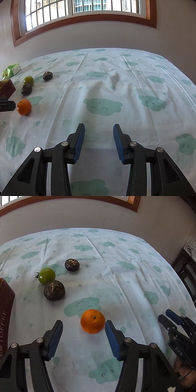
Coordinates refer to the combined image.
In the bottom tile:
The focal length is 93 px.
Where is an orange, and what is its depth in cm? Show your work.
Pixel: (92, 321)
Opposite edges: (88, 333), (96, 309)
Apparent size = sqrt((96 - 88)^2 + (333 - 309)^2) = 25 px
Real size: about 3.7 cm
Distance from the camera = focal length * real size / apparent size = 93 * 3.7 / 25 = 13.8 cm
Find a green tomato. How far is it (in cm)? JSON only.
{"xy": [46, 275], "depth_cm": 16.8}
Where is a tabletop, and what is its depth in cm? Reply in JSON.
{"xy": [115, 271], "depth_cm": 23.2}
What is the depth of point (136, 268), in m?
0.259
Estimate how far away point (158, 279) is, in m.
0.249
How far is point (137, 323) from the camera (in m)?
0.159
